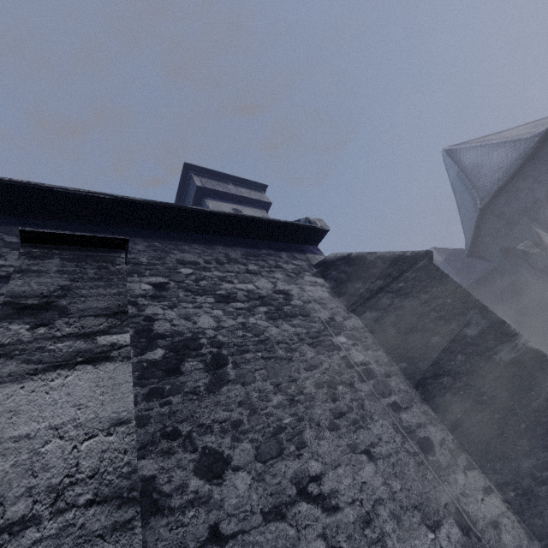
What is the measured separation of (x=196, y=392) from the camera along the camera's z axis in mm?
2701

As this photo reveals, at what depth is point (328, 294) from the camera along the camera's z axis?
16.8 feet

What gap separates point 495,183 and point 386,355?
31.7ft

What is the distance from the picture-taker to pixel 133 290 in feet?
11.1

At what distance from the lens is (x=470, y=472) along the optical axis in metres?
3.21

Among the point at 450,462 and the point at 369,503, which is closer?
the point at 369,503

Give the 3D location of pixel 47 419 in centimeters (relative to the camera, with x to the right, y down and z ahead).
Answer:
(-101, 65, 122)

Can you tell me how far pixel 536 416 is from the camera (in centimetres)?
327

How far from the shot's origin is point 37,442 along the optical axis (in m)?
1.15

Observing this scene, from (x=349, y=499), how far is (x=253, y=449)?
0.98m

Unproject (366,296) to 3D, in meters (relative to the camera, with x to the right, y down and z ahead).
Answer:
(1.64, 0.40, 4.88)

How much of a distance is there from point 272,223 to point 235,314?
2.38m

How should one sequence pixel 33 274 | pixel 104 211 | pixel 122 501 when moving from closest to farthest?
pixel 122 501 → pixel 33 274 → pixel 104 211

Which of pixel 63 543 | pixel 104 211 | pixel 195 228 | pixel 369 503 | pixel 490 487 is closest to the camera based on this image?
pixel 63 543

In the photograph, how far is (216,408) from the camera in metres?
2.66

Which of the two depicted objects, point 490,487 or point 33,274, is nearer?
point 33,274

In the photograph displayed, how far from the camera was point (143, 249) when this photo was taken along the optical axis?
4.07 meters

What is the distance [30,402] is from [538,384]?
4920mm

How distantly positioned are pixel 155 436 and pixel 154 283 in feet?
6.25

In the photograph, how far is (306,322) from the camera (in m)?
4.21

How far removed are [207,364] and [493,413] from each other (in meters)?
3.61

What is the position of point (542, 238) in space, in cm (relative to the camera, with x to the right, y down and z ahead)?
(839, -111, 856)

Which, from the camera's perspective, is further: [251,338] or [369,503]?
[251,338]
